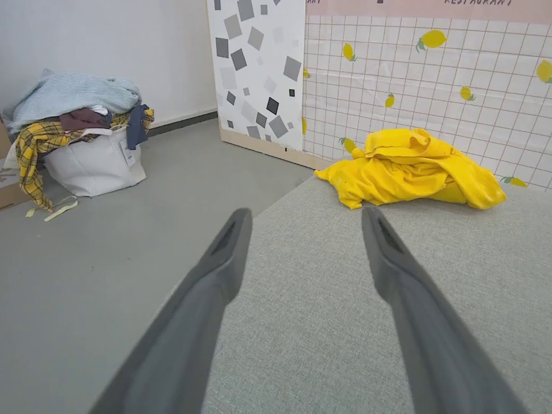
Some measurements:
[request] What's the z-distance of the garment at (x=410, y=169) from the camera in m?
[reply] approx. 0.363m
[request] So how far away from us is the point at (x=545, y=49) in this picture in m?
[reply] approx. 0.644m
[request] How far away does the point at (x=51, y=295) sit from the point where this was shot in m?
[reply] approx. 0.755m
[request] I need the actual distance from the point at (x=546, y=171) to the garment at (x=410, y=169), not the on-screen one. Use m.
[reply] approx. 0.740m
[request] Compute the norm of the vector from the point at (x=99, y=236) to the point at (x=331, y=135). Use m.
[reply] approx. 0.921m
